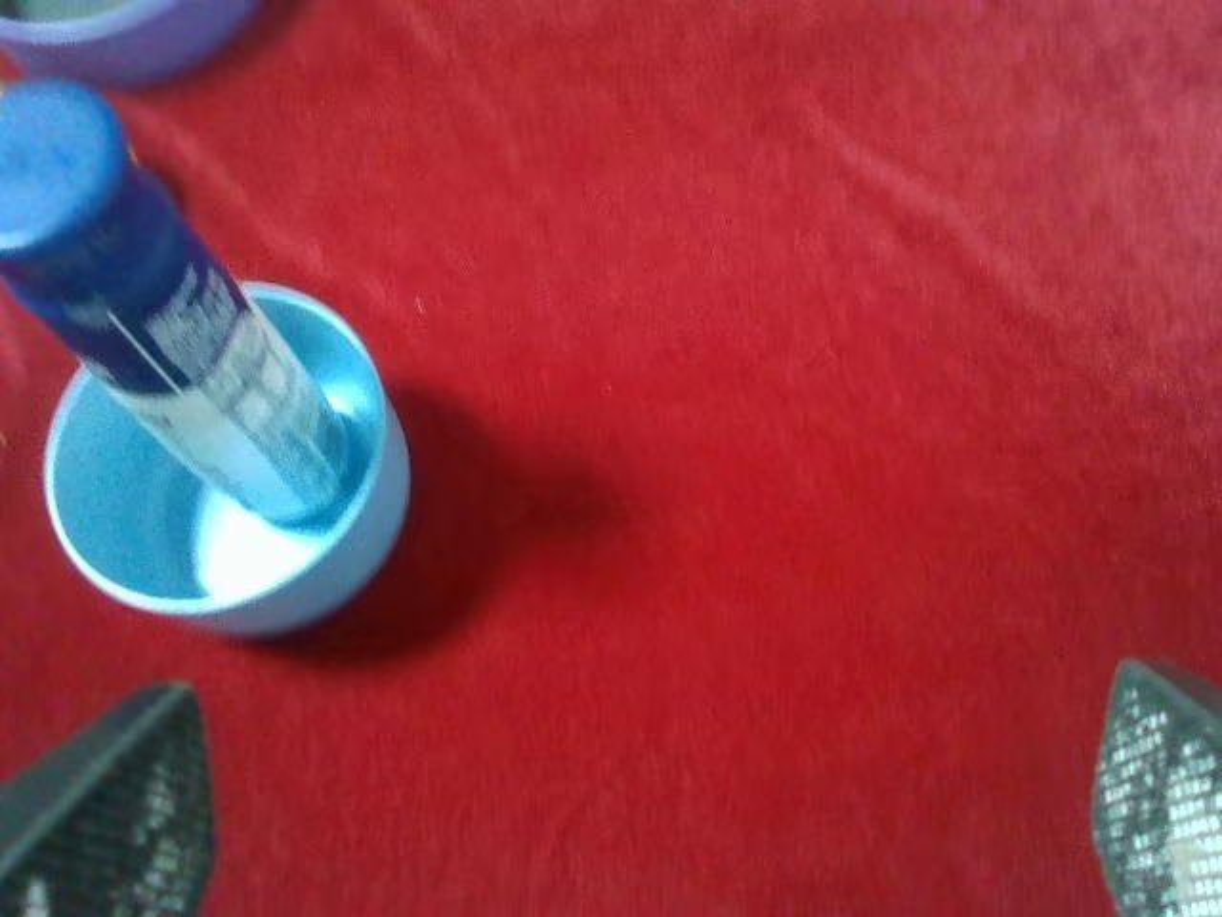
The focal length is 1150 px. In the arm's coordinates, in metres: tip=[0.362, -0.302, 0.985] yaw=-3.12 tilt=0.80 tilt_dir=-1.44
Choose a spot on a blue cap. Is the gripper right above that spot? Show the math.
Blue cap: at (62, 134)
Where the gripper would land: (720, 889)
Offset right in the image: about -0.141 m
Offset up in the image: about 0.160 m
Image right, in the arm's axes = (cos(yaw), sin(yaw)) = (cos(-3.12), sin(-3.12)) = (-1.000, -0.022)
Image up, in the arm's axes = (-sin(yaw), cos(yaw)) = (0.022, -1.000)
Move = offset right * image right + offset up * image up = -0.141 * (-1.000, -0.022) + 0.160 * (0.022, -1.000) = (0.145, -0.157) m
New position = tip + move = (0.362, -0.302) + (0.145, -0.157) = (0.507, -0.459) m
Length of the move = sqrt(0.145^2 + (-0.157)^2) = 0.214 m
Lined up (within 0.02 m)? 0.214 >= 0.02, so no
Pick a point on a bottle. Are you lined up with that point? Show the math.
Bottle: at (104, 258)
Where the gripper would land: (720, 889)
Offset right in the image: about -0.136 m
Offset up in the image: about 0.136 m
Image right, in the arm's axes = (cos(yaw), sin(yaw)) = (cos(-3.12), sin(-3.12)) = (-1.000, -0.022)
Image up, in the arm's axes = (-sin(yaw), cos(yaw)) = (0.022, -1.000)
Move = offset right * image right + offset up * image up = -0.136 * (-1.000, -0.022) + 0.136 * (0.022, -1.000) = (0.139, -0.133) m
New position = tip + move = (0.362, -0.302) + (0.139, -0.133) = (0.501, -0.435) m
Length of the move = sqrt(0.139^2 + (-0.133)^2) = 0.192 m
Lined up (within 0.02 m)? 0.192 >= 0.02, so no
